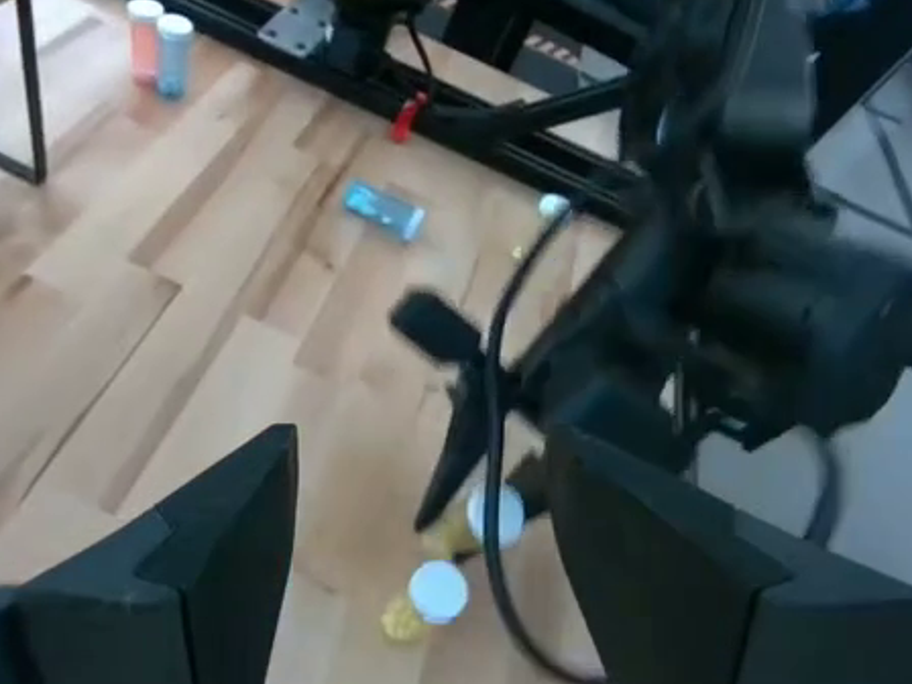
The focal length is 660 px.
**Judging by the image, how wide do you think the white cap at pixel [436, 585] is? Round it.**
about 0.03 metres

**Quick one: depth of the white cap at pixel [436, 585]? Round it.**
about 0.30 metres

